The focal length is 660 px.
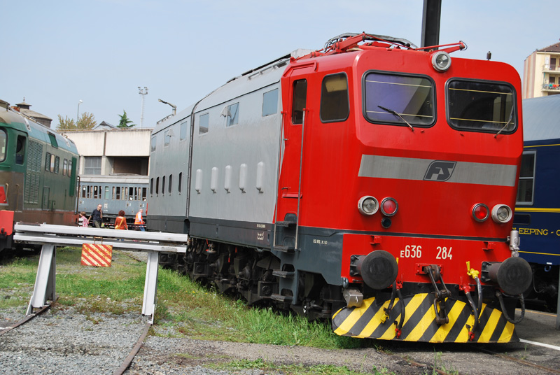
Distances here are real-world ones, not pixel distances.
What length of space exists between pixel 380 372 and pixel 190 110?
30.5ft

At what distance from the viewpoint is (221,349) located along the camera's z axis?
7660mm

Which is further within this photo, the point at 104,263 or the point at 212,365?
the point at 104,263

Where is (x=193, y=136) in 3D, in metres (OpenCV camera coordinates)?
(-1.84, -1.08, 14.02)

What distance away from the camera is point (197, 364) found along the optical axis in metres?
6.83

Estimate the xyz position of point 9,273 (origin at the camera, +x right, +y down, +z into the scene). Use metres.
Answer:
(-6.04, 1.93, 14.71)

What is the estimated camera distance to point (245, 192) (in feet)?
34.7

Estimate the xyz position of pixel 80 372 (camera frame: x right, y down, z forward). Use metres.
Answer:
(-1.87, 1.73, 6.18)

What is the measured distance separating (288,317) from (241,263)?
2.27 metres

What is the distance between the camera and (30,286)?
41.8 ft

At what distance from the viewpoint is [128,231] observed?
934 cm

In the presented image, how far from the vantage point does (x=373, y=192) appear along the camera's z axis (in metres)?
8.06

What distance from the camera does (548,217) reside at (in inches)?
475

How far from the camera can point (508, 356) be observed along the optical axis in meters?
8.03

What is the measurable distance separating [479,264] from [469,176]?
1.13 meters

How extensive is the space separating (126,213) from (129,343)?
3855cm

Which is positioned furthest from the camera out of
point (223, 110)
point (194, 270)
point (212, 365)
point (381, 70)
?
point (194, 270)

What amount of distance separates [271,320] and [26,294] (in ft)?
15.8

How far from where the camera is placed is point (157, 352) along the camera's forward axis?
7.28 m

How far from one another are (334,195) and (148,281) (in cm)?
304

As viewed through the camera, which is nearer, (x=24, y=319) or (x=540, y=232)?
(x=24, y=319)

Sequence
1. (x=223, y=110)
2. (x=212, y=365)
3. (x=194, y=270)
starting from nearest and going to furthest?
(x=212, y=365)
(x=223, y=110)
(x=194, y=270)
